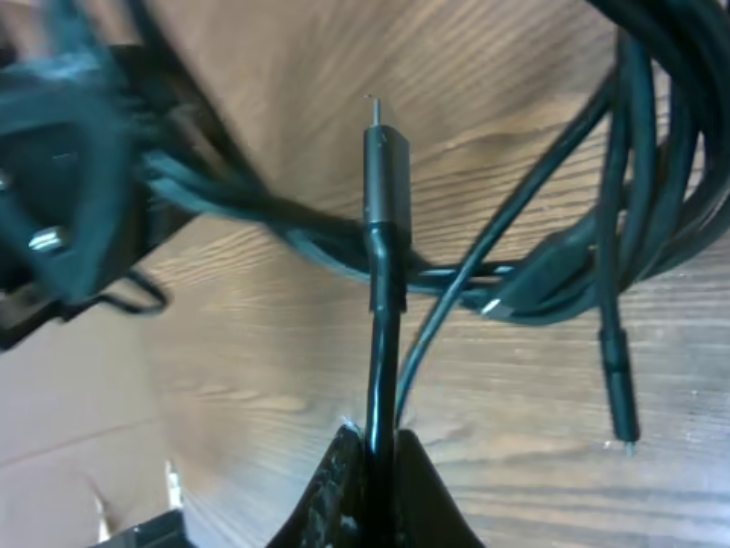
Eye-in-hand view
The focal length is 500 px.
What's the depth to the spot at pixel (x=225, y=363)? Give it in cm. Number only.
56.5
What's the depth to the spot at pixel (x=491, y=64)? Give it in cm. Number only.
24.1
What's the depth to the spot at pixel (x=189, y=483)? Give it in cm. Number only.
75.4
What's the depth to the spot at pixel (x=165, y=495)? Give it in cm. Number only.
79.2
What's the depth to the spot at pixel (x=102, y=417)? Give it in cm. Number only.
75.2
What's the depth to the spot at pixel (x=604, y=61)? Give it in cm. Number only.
19.9
